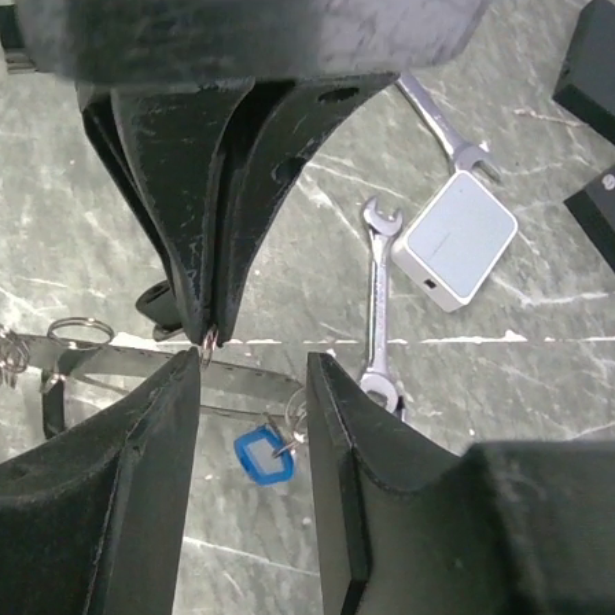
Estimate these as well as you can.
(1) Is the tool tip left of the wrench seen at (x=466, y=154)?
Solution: Yes
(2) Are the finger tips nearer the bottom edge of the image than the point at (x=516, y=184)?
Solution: Yes.
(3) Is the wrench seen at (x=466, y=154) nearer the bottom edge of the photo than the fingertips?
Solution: No.
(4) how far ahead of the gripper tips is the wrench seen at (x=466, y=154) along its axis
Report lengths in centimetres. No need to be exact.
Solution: Roughly 35 cm.
